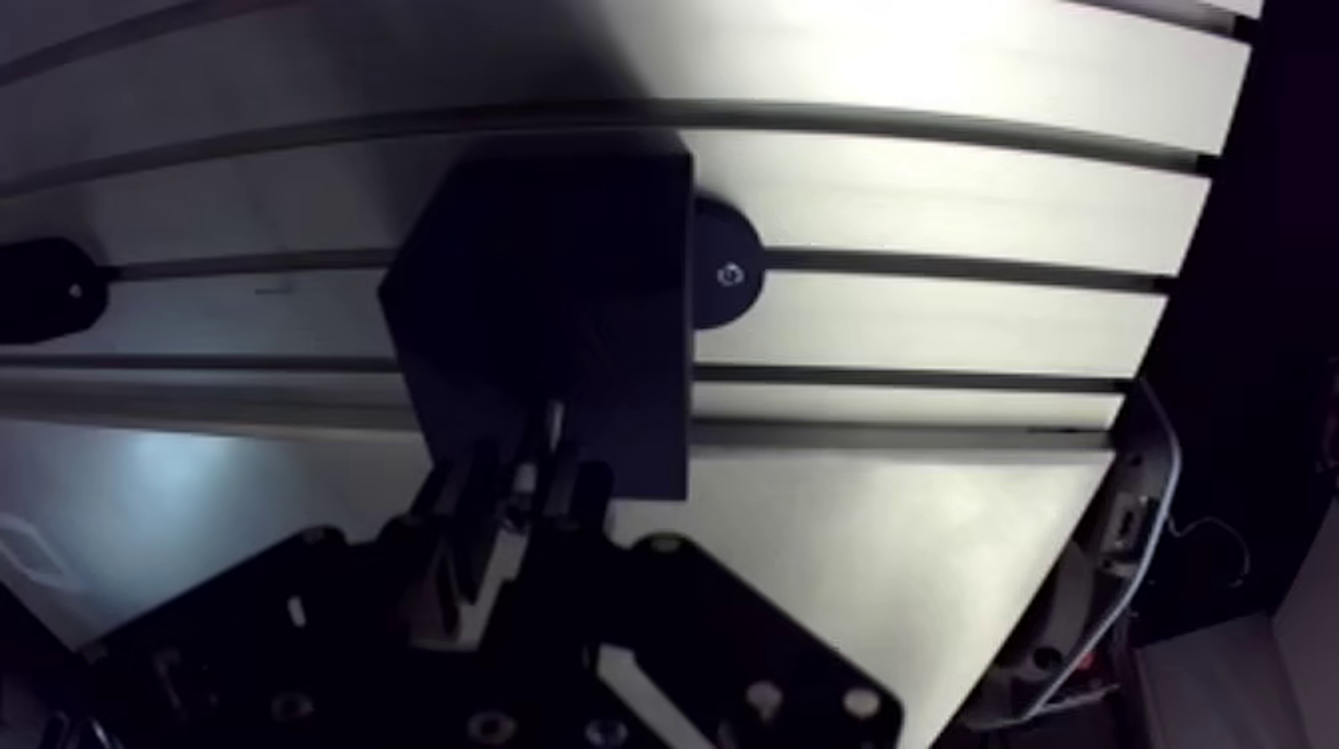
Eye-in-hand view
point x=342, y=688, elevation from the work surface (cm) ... 17.5
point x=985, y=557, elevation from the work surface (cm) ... 0.0
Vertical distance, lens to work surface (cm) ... 21.3
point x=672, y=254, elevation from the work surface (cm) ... 5.5
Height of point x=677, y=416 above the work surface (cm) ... 6.8
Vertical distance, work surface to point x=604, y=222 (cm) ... 3.9
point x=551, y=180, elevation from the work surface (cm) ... 1.6
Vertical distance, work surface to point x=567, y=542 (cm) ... 13.4
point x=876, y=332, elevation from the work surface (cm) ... 0.0
